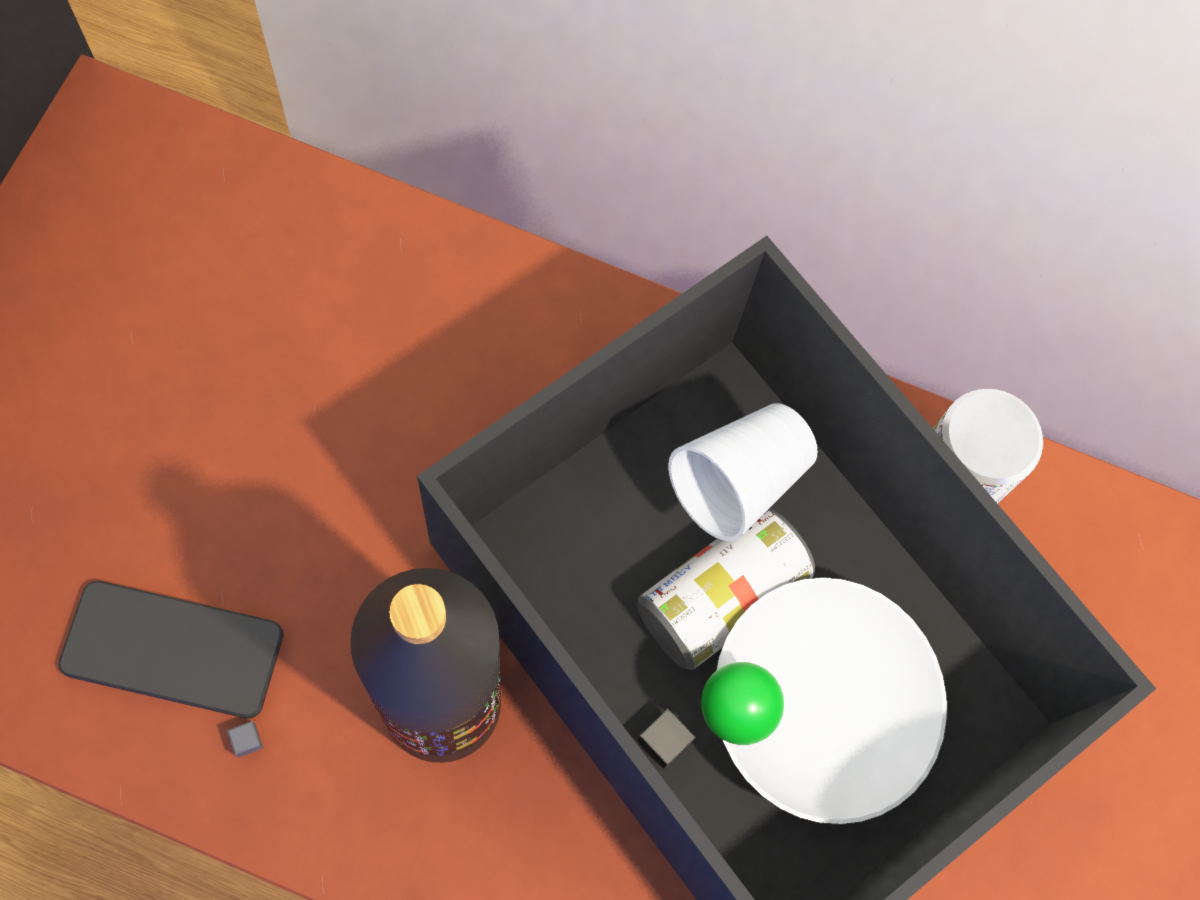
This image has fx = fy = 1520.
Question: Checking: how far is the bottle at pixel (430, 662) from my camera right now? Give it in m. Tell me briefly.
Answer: About 0.857 meters.

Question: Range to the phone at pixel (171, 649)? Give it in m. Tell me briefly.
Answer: Roughly 1.116 meters.

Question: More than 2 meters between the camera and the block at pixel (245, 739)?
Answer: No

